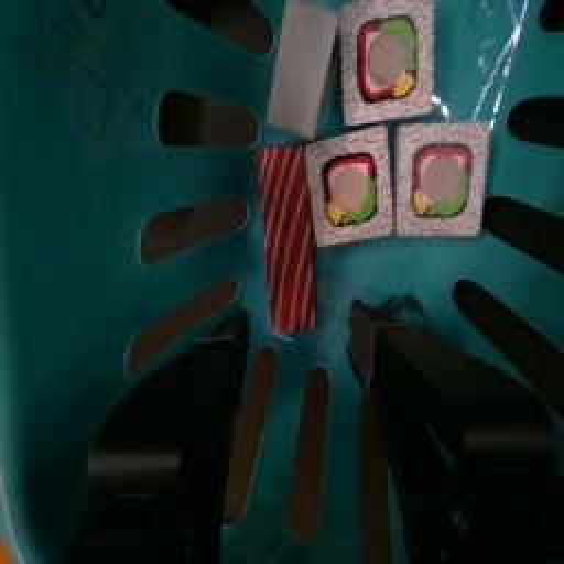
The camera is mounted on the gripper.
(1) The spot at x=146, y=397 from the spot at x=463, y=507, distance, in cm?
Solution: 7.3 cm
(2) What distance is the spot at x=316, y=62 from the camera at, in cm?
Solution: 14.1 cm
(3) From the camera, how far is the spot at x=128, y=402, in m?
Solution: 0.081 m
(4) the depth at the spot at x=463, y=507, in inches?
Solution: 2.8 in
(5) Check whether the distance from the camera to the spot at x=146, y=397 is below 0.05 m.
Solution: no
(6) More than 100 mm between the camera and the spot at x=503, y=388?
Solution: no
